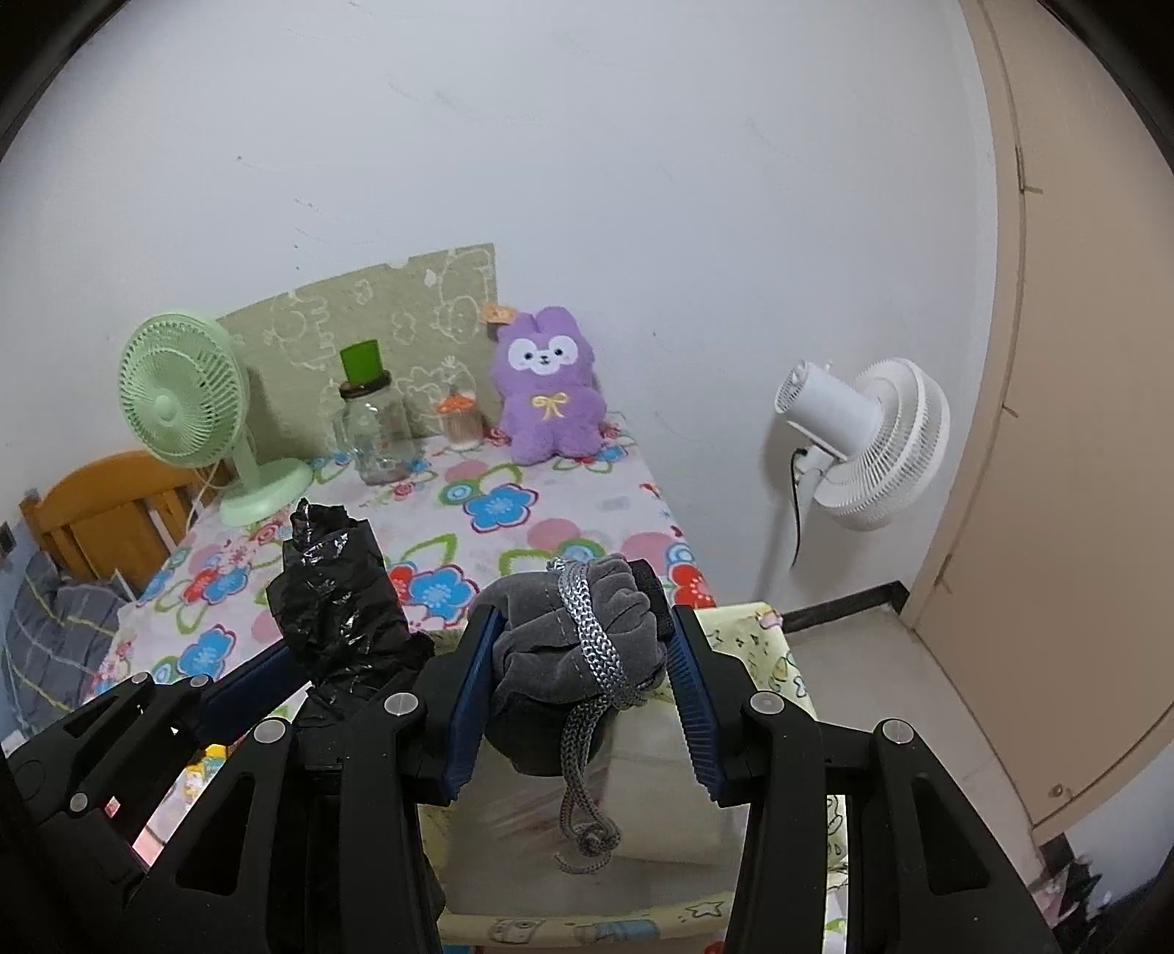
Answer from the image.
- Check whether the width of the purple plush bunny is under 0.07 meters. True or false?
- false
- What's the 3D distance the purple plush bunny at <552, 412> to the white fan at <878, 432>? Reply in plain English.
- That's roughly 0.470 meters.
